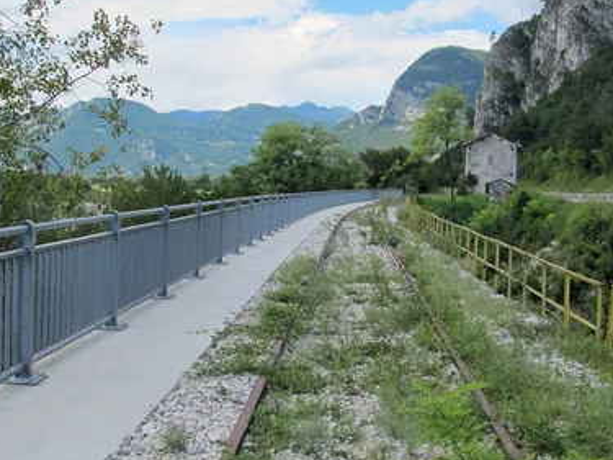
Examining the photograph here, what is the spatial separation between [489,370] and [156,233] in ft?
17.4

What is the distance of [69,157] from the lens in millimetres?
10108

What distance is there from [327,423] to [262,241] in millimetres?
16029

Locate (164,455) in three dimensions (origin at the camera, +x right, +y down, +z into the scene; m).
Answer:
(-0.94, 1.49, 4.78)

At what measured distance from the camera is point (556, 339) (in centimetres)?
912

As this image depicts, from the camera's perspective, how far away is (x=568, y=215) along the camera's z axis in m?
20.8

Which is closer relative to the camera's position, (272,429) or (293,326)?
(272,429)

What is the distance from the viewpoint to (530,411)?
574cm

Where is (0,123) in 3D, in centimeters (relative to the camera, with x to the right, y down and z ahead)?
(-385, -134, 906)

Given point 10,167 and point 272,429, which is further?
point 10,167

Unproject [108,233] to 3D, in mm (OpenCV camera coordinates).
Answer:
(-2213, 36, 8046)

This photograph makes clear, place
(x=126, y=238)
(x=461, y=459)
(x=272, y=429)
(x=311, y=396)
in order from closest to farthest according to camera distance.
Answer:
1. (x=461, y=459)
2. (x=272, y=429)
3. (x=311, y=396)
4. (x=126, y=238)

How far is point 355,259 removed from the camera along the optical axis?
1693 centimetres

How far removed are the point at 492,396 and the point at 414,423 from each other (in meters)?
1.18

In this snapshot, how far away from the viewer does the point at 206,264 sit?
569 inches

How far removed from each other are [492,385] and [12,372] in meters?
4.16

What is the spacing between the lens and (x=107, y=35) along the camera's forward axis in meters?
9.40

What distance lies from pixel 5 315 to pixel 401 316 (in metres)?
5.38

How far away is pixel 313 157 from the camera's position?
6940 centimetres

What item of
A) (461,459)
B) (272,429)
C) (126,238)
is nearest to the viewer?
(461,459)

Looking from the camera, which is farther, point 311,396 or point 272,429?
point 311,396

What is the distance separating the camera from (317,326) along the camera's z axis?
363 inches

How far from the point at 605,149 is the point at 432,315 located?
2781 inches
